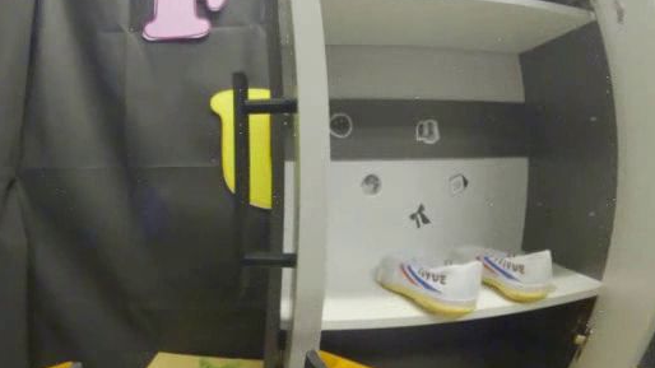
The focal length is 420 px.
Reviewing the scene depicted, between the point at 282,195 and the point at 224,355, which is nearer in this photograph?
the point at 282,195

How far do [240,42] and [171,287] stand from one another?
798 millimetres

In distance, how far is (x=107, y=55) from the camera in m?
0.968

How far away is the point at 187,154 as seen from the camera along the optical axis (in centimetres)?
102.0

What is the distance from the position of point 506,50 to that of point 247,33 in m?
0.698

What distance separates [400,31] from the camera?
0.694 meters

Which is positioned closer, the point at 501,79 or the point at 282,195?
the point at 282,195

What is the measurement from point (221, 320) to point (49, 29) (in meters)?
1.105

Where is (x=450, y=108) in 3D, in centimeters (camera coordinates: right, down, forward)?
(26.9, -16.9, 82.8)

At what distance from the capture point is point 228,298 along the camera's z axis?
41.30 inches

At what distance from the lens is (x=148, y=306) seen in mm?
1012

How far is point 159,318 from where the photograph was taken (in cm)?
102.1

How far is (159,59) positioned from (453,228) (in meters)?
0.896

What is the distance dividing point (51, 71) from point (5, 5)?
0.902ft

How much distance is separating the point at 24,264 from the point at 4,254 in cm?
9.0

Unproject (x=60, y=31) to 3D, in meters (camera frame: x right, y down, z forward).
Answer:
(-0.749, -0.524, 0.927)

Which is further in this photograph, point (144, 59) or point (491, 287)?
point (144, 59)

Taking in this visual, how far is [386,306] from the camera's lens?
57.5 cm

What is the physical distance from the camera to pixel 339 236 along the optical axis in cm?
82.9

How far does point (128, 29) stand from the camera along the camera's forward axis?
38.76 inches

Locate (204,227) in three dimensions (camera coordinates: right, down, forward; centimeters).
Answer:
(-31.8, 13.2, 102.9)
